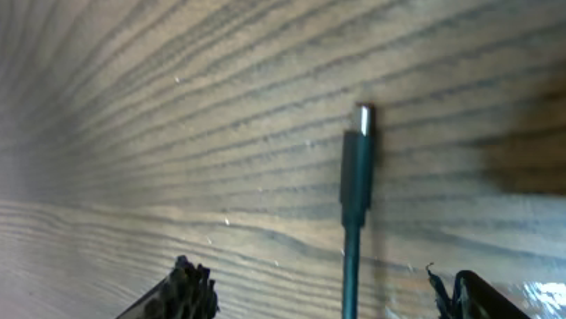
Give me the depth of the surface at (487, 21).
It's 9.2 cm away.
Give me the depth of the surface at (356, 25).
It's 11.4 cm away.
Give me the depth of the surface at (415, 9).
It's 10.2 cm away.
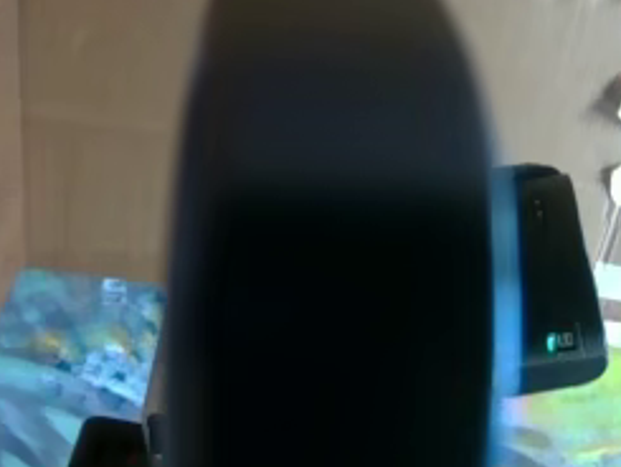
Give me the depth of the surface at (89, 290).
It's 109.7 cm away.
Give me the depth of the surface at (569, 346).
It's 24.9 cm away.
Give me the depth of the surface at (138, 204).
It's 103.6 cm away.
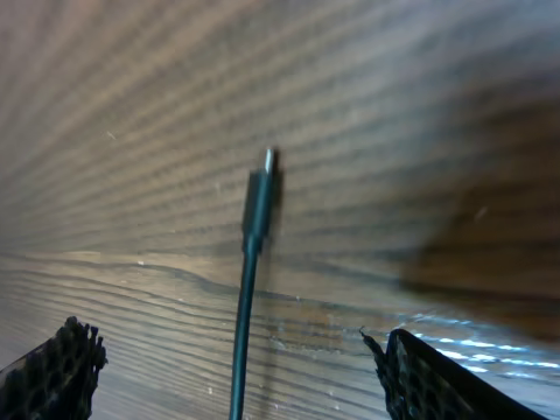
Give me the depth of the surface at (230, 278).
It's 14.5 cm away.
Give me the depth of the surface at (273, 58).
It's 11.5 cm away.
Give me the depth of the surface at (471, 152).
It's 9.7 cm away.
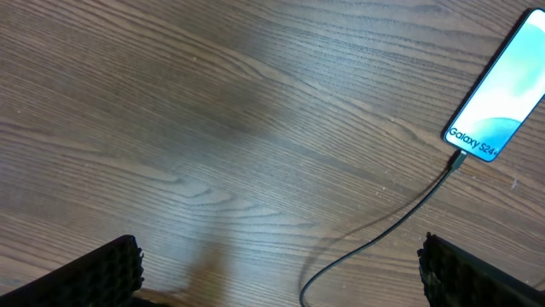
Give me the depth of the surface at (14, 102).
It's 30.5 cm away.
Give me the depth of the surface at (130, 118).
It's 31.4 cm away.
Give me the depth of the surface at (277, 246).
It's 37.8 cm away.
